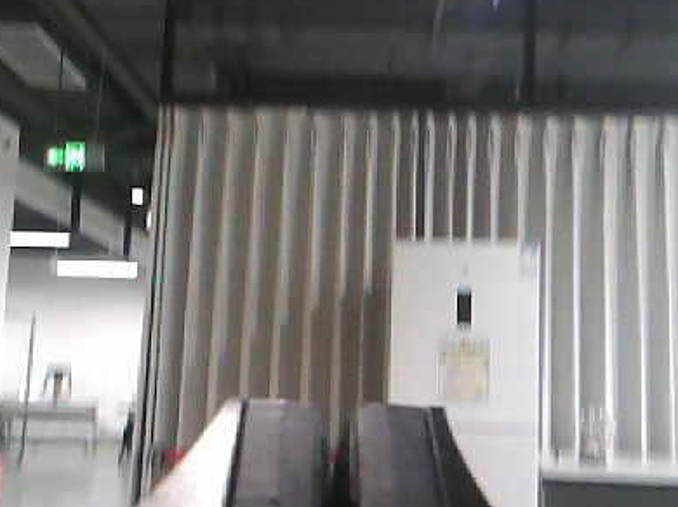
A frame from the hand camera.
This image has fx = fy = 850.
[INFO] nearer of the spot at <343, 455> and the spot at <637, 151>: the spot at <343, 455>
[INFO] the spot at <484, 335> z distance from camera: 11.1 ft
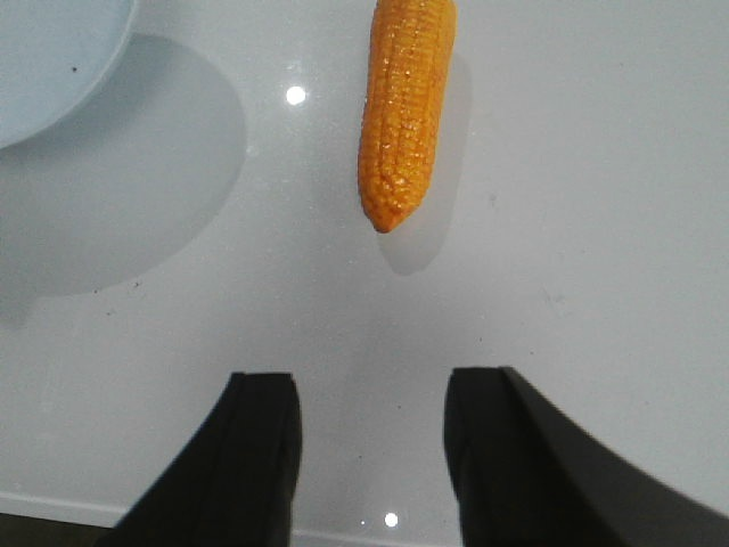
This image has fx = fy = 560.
[INFO] nearer of the spot at <119, 458> and the spot at <296, 409>: the spot at <296, 409>
[INFO] the spot at <685, 290> z distance from camera: 0.9 ft
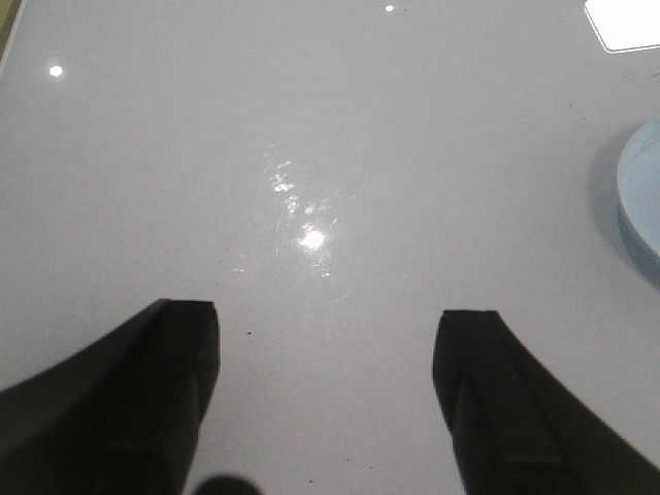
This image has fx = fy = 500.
[INFO] nearer of the spot at <39, 392> and the spot at <241, 225>: the spot at <39, 392>
[INFO] the spot at <328, 196> z distance from camera: 1.5 ft
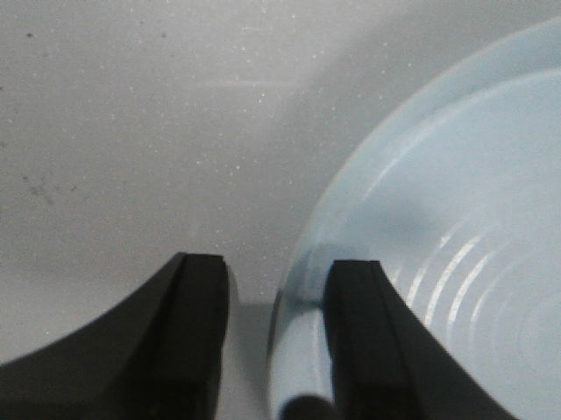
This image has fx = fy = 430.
[INFO] the spot at <412, 80> z distance from camera: 0.4 ft
